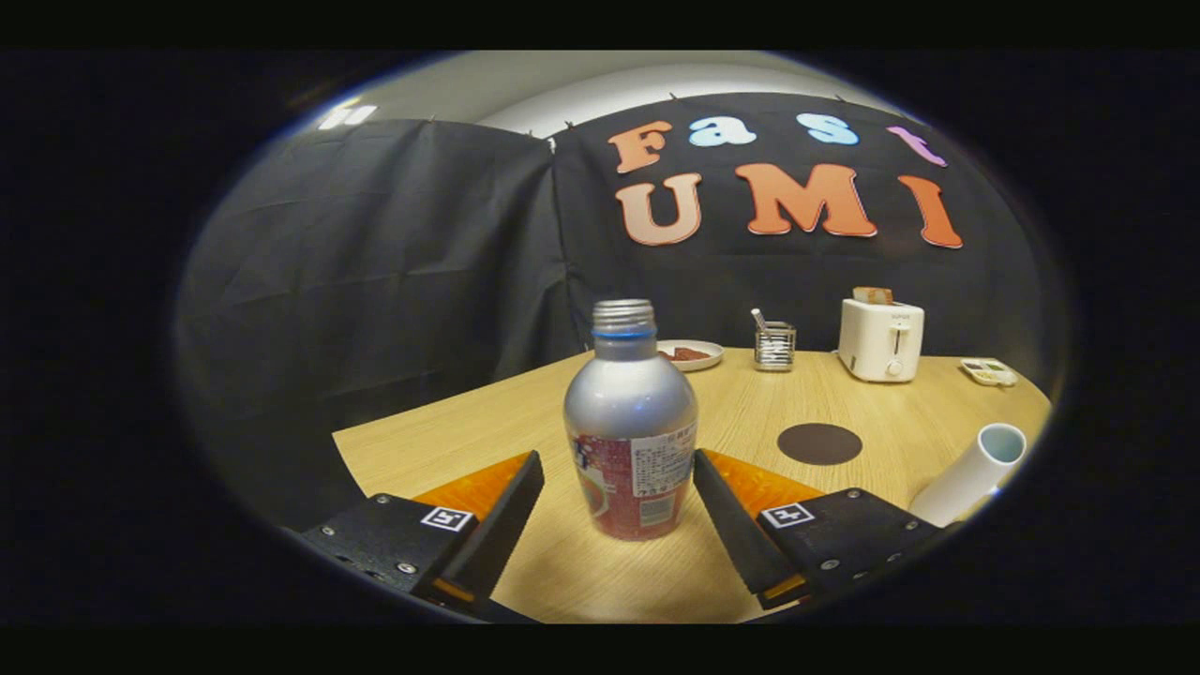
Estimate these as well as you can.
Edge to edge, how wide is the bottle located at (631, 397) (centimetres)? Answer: 6.8
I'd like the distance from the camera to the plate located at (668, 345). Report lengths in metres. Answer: 0.850
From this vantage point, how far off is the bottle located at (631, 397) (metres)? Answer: 0.141
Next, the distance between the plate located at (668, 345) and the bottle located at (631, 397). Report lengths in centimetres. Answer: 72.9
